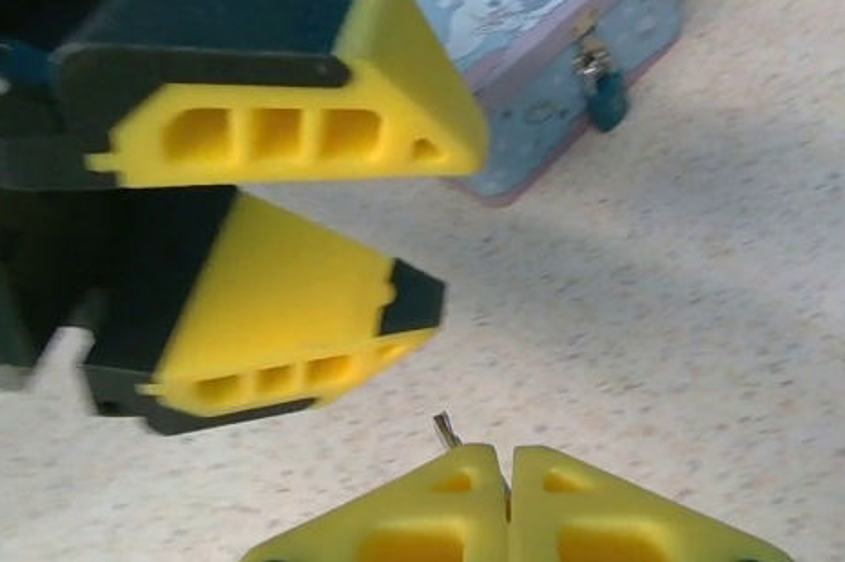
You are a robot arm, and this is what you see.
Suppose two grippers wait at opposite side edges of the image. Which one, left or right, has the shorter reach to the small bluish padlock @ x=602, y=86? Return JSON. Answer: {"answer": "right"}
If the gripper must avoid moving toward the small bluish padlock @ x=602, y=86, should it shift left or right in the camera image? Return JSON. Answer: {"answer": "left"}
